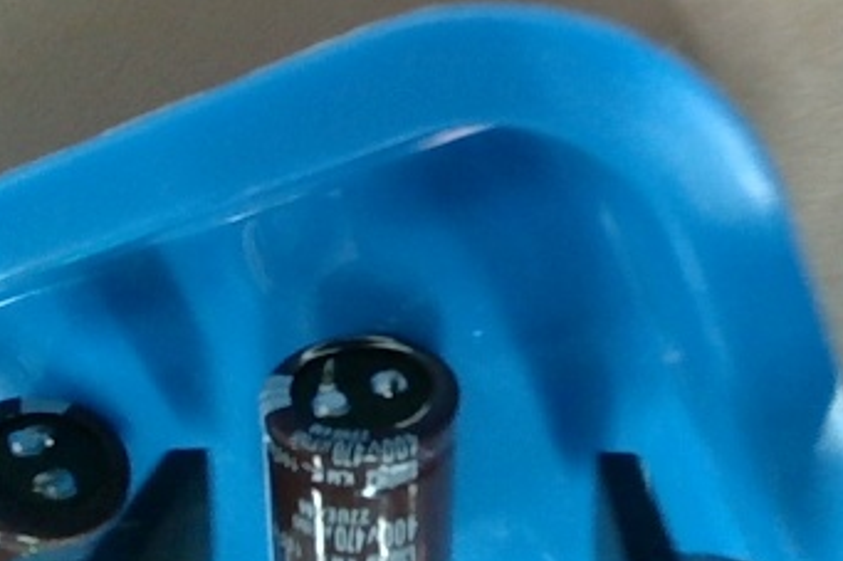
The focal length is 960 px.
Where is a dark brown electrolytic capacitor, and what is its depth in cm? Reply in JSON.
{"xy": [359, 502], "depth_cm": 12.7}
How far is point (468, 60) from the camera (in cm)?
10.9
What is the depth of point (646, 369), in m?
0.15
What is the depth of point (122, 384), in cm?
16.7
